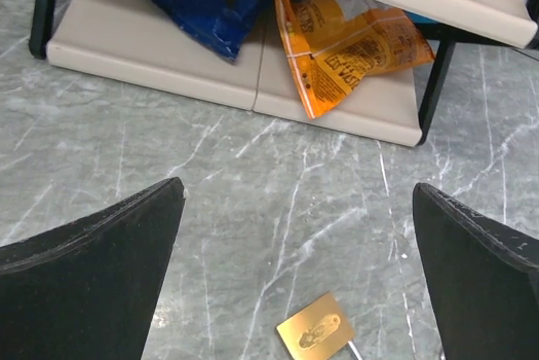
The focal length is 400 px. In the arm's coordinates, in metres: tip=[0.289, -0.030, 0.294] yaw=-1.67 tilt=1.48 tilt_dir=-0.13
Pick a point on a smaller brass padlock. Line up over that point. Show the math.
Smaller brass padlock: at (314, 334)
Where the gripper would land: (203, 321)
Offset right in the picture ≈ 0.105 m
Offset up in the picture ≈ -0.006 m
Picture right, in the arm's axes = (cos(yaw), sin(yaw)) = (cos(-1.67), sin(-1.67)) = (-0.099, -0.995)
Picture up, in the arm's axes = (-sin(yaw), cos(yaw)) = (0.995, -0.099)
Move = offset right · picture right + offset up · picture up = 0.105 · (-0.099, -0.995) + (-0.006) · (0.995, -0.099) = (-0.016, -0.104) m
New position = tip + move = (0.289, -0.030) + (-0.016, -0.104) = (0.273, -0.134) m
Distance to move = √((-0.016)² + (-0.104)²) = 0.105 m
Lined up before moving (within 0.02 m)? 0.105 ≥ 0.02, so no
